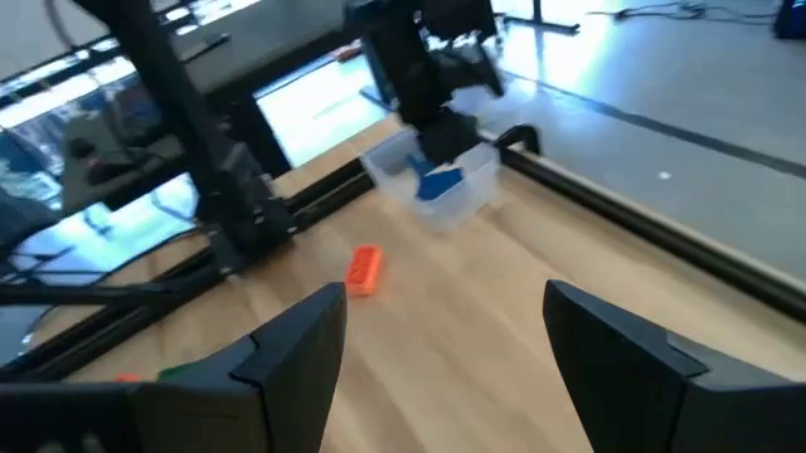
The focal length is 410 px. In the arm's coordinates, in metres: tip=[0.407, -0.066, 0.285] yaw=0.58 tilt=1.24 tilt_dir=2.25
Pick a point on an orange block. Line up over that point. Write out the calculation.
Orange block: at (368, 253)
Where the gripper would land: below the image
Error right in the image ≈ -0.146 m
Error up in the image ≈ 0.314 m
Image right, in the arm's axes = (cos(yaw), sin(yaw)) = (cos(0.58), sin(0.58)) = (0.836, 0.548)
Image up, in the arm's axes = (-sin(yaw), cos(yaw)) = (-0.548, 0.836)
Move = error right × image right + error up × image up = -0.146 × (0.836, 0.548) + 0.314 × (-0.548, 0.836) = (-0.294, 0.182) m
Goal = tip + move = (0.407, -0.066) + (-0.294, 0.182) = (0.113, 0.116) m
Distance to move = √((-0.294)² + 0.182²) = 0.346 m
Lined up to begin with (within 0.02 m)? 0.346 ≥ 0.02, so no
